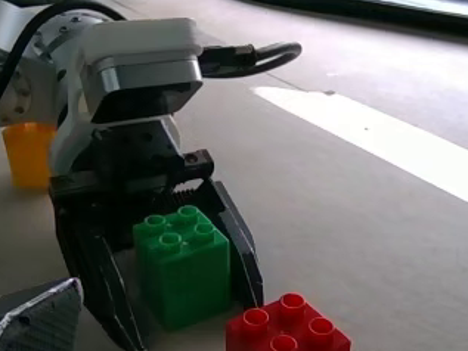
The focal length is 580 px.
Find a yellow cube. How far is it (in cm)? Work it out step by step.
Position in the image: (30, 154)
Edges: (21, 190), (29, 122)
Size in pixels = √((29 − 21)² + (190 − 122)²) = 68 px
Actual size ≈ 4.2 cm
Depth = focal length × actual size / size in pixels = 580 × 4.2 / 68 = 35.8 cm
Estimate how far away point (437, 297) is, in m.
0.261
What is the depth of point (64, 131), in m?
0.268
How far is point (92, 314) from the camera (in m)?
0.239
